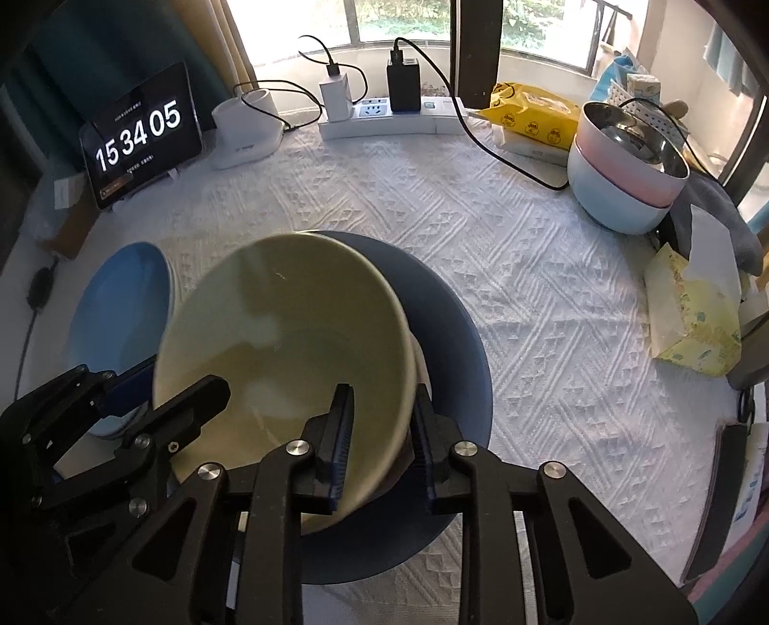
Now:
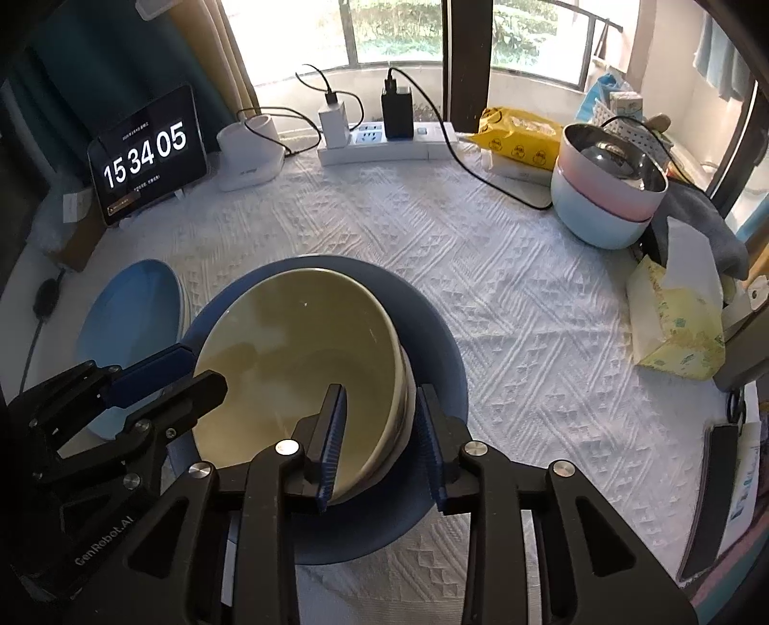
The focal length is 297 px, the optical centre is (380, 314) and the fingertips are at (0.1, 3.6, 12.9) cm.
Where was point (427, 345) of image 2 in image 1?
[441, 332]
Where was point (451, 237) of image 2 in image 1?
[462, 215]
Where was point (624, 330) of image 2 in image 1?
[642, 320]
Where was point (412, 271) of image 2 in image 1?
[420, 251]
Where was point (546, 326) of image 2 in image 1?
[564, 313]
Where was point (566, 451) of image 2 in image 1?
[584, 448]
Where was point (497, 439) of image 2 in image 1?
[512, 436]
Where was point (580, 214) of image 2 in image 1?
[599, 195]
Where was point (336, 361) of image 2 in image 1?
[338, 352]
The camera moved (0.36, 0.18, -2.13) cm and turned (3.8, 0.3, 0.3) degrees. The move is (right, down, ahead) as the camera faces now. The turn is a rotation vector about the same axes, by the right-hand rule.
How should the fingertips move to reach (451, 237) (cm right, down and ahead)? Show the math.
Match in image 1: (462, 215)
Lens distortion: small
With the camera's turn undone = (462, 215) rotated by (-3.8, -0.3, -0.3) degrees = (458, 236)
Shift in x = 458 - 451 = 7 px, too small to triangulate
Depth by eye ≈ 28.1 cm
Right of the camera ≈ 7.0 cm
Down from the camera ≈ -7.6 cm
Offset = (right, down, depth) - fingertips = (7.0, -7.6, 28.1) - (0.1, 3.6, 12.9) = (6.9, -11.2, 15.2) cm
Between the fingers? no
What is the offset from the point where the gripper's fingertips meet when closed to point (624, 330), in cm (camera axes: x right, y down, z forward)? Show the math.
Match in image 1: (642, 320)
Lens distortion: too large to triangulate
Depth by eye ≈ 20.8 cm
Right of the camera ≈ 22.9 cm
Down from the camera ≈ 1.5 cm
Offset = (right, down, depth) - fingertips = (22.9, 1.5, 20.8) - (0.1, 3.6, 12.9) = (22.8, -2.1, 7.9) cm
Between the fingers? no
